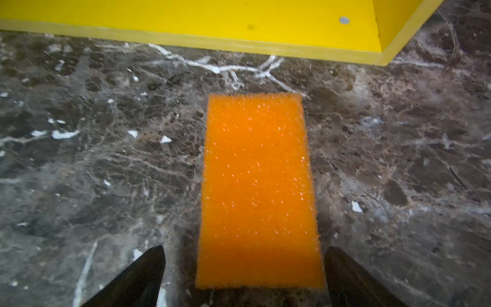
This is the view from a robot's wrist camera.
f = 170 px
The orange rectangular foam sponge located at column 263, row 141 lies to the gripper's right.
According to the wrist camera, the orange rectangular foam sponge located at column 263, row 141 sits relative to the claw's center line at 44 mm up.
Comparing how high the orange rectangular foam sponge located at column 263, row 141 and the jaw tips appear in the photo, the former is higher.
